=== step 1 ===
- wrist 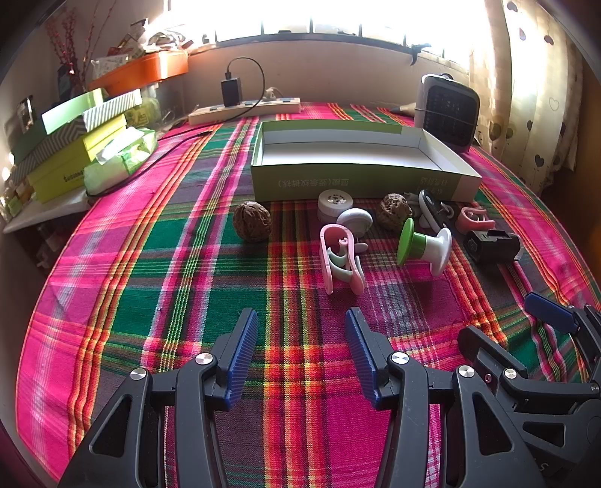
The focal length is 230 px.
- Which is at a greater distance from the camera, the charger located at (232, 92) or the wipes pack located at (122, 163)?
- The charger
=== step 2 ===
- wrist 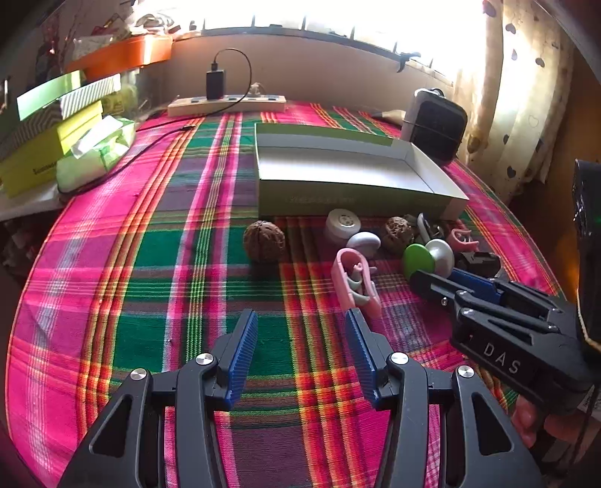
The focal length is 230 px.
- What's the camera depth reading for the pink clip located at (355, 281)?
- Roughly 14.6 centimeters
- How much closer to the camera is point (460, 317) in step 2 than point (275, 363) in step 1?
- 2.5 centimeters
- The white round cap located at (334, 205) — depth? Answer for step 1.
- Roughly 16.6 centimeters
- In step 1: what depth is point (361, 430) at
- Roughly 8.4 centimeters
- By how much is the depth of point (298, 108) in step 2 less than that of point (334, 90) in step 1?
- 8.8 centimeters
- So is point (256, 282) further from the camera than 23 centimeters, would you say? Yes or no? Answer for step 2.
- No
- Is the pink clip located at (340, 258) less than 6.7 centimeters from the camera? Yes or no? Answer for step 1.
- No
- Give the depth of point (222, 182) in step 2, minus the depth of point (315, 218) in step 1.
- 3.4 centimeters
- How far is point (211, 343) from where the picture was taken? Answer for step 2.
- Roughly 11.9 centimeters
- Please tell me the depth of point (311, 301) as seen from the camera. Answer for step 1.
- Roughly 13.4 centimeters
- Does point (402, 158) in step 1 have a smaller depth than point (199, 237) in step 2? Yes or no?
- No
